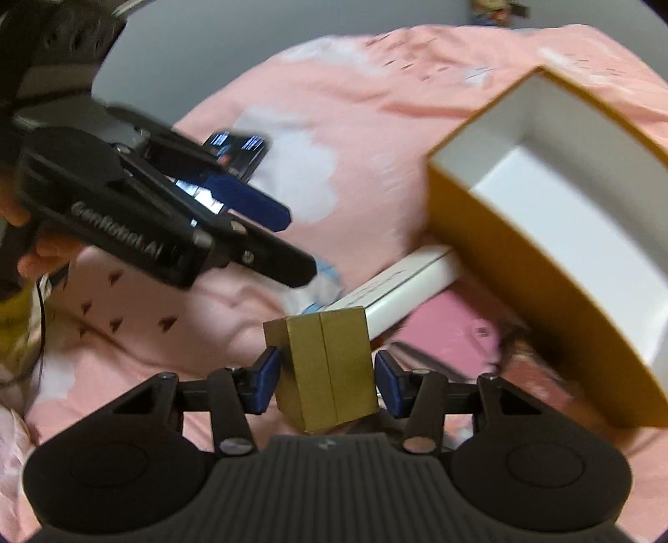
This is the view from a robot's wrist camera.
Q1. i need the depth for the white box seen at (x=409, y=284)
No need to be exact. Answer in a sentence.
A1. From the viewpoint of this photo, the white box seen at (x=409, y=284) is 25 centimeters away.

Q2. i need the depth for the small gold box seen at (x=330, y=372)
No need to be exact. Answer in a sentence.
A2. From the viewpoint of this photo, the small gold box seen at (x=330, y=372) is 13 centimeters away.

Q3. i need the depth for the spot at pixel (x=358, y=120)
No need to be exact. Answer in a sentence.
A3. From the viewpoint of this photo, the spot at pixel (x=358, y=120) is 30 centimeters away.

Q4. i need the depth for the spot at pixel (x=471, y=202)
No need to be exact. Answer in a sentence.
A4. From the viewpoint of this photo, the spot at pixel (x=471, y=202) is 20 centimeters away.

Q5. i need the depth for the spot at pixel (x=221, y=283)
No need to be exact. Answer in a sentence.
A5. From the viewpoint of this photo, the spot at pixel (x=221, y=283) is 24 centimeters away.

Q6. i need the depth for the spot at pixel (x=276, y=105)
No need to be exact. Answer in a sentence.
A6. From the viewpoint of this photo, the spot at pixel (x=276, y=105) is 30 centimeters away.

